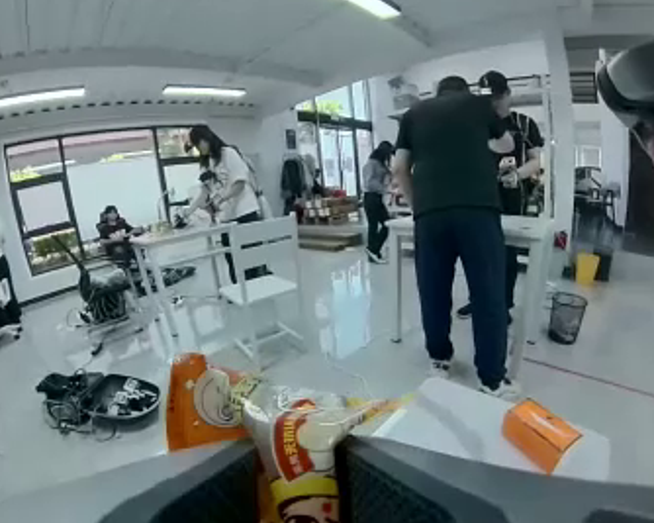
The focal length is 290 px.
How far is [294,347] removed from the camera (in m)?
1.85

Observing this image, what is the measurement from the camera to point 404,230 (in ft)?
5.36

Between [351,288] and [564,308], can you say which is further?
[351,288]

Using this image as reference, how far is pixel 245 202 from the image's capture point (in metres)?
2.41

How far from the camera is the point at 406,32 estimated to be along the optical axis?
2.92 meters

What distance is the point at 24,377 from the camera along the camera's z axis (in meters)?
1.46

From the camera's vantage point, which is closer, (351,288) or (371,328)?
(371,328)

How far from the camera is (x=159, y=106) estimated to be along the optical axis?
438.4cm

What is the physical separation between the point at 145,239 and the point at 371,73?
3.89 meters

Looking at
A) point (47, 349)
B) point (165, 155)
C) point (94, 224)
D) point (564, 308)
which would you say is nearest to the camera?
point (564, 308)

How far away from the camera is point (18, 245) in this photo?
3204mm

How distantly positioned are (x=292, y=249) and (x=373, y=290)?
4.588 ft

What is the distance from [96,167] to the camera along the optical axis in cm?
404.8

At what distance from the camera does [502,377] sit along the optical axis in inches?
46.89

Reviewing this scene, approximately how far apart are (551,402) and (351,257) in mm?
3154

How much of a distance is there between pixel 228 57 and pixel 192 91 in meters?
0.64

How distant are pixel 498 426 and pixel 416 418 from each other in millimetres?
201

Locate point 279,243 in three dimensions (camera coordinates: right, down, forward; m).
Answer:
(-0.250, -0.095, 1.543)

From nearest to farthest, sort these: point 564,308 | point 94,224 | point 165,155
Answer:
point 564,308
point 94,224
point 165,155

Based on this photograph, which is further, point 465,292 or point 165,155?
point 165,155

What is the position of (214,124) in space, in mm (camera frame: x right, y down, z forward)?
(-2056, -2634, 5128)

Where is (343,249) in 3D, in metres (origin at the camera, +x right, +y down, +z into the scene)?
(0.263, -0.184, 4.634)

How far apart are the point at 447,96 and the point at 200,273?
370.9cm
